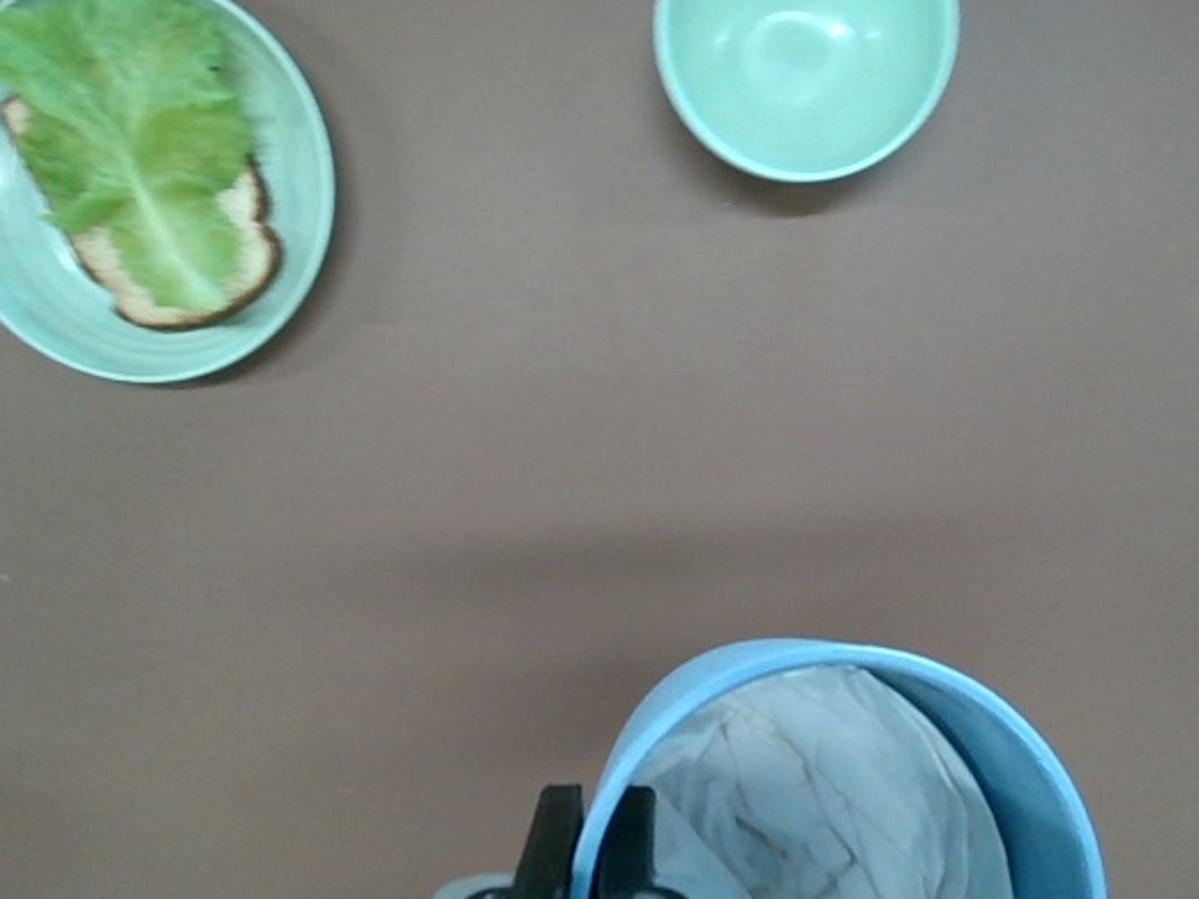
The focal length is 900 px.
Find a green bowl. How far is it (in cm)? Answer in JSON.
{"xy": [805, 51], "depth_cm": 44.0}
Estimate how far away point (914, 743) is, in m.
0.19
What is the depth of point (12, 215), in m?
0.46
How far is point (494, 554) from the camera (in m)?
0.49
